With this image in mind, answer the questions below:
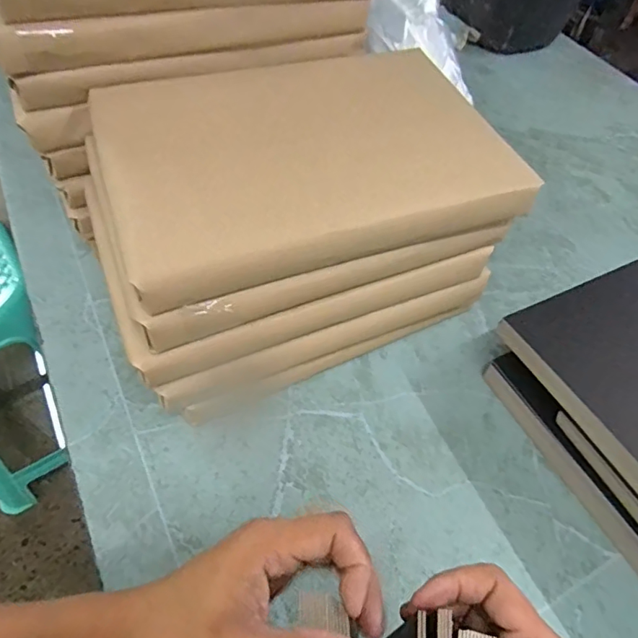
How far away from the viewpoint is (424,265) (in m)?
0.520

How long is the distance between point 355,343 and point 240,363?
0.467 feet

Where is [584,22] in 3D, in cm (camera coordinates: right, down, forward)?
(110.9, -124.2, 208.4)

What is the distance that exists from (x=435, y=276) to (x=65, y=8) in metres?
0.449

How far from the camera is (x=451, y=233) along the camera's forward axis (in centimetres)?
49.8

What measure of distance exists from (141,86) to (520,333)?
1.577 feet

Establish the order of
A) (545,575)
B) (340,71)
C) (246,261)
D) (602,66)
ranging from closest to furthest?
(246,261)
(545,575)
(340,71)
(602,66)

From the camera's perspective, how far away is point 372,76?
0.611m

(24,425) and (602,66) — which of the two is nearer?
(602,66)

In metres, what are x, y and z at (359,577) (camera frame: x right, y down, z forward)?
(0.018, 0.115, 0.222)

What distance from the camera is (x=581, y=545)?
1.604 feet

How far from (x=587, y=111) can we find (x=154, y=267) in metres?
1.019

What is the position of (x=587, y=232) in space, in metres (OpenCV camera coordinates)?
(0.422, -0.137, 0.784)

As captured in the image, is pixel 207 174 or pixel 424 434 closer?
pixel 207 174

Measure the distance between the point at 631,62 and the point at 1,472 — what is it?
2.796m

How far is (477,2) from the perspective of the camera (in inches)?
45.09

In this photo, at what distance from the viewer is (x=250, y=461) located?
1.681 ft

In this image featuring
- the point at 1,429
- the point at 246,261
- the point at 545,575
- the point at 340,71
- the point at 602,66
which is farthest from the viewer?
the point at 1,429

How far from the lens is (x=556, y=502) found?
51.5 cm

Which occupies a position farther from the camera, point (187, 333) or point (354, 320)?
point (354, 320)

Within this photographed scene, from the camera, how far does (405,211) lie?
0.456 meters

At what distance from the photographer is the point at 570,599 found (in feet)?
1.511

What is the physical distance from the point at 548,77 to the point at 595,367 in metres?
0.875
